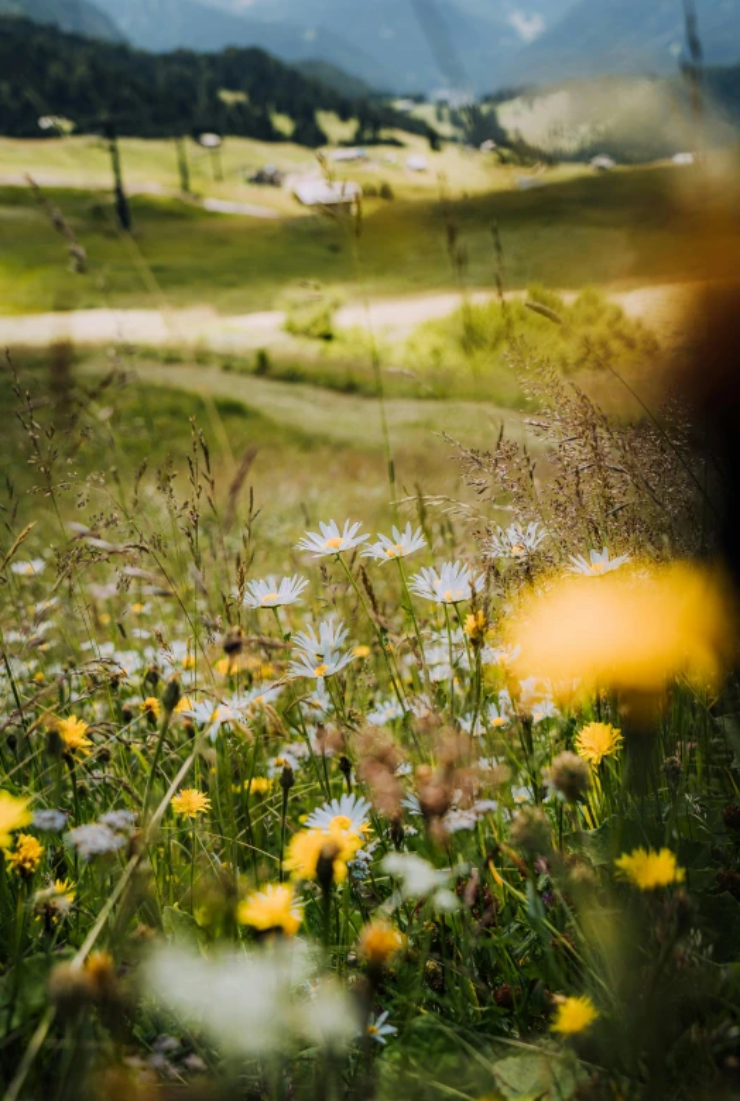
The white daisy at pixel [446, 583] — how long is it?
(A) 2.3cm
(B) 1.2cm
(C) 4.3cm
C

From the image, estimate how long the yellow dandelion at pixel [319, 849] really is.
(A) 1.6cm
(B) 7.6cm
(C) 0.7cm
(D) 3.5cm
D

How far does the camera sit from the yellow dandelion at pixel [319, 849]?
(A) 27.3cm
(B) 46.6cm
B

